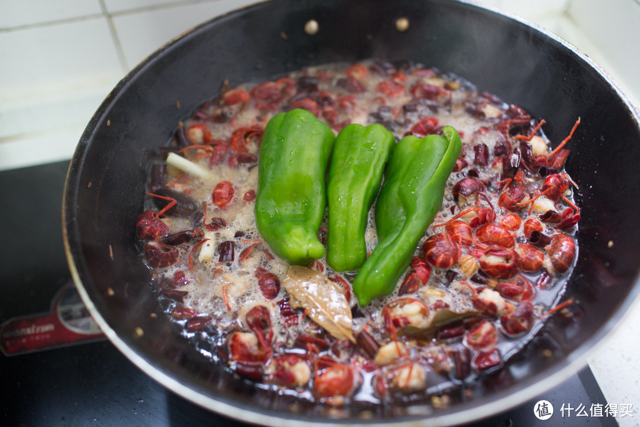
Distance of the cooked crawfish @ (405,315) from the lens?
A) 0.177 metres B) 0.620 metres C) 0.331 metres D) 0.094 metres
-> C
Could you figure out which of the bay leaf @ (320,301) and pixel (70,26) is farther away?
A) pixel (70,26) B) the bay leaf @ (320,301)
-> A
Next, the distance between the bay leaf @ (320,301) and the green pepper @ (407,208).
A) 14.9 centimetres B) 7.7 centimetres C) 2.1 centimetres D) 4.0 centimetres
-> B
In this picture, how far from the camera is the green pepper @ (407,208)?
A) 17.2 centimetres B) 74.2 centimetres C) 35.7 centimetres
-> C
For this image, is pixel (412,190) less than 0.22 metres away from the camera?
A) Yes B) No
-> B
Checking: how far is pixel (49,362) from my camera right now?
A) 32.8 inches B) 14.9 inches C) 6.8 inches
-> B
